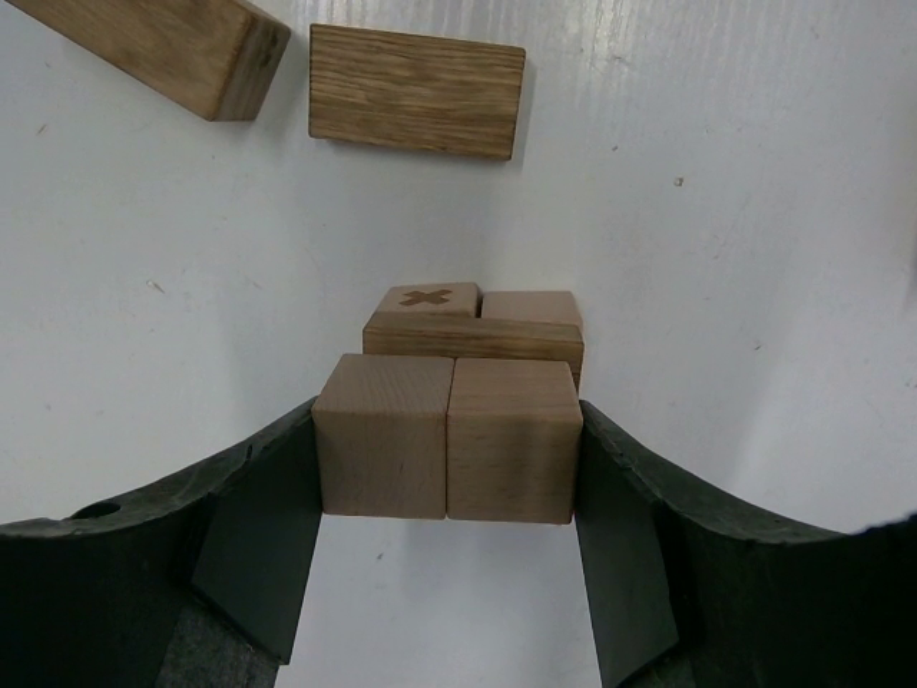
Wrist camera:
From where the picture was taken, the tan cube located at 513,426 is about 124 millimetres away.
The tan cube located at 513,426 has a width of 29 millimetres.
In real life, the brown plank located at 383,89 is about 58 millimetres long.
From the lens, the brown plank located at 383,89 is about 156 millimetres away.
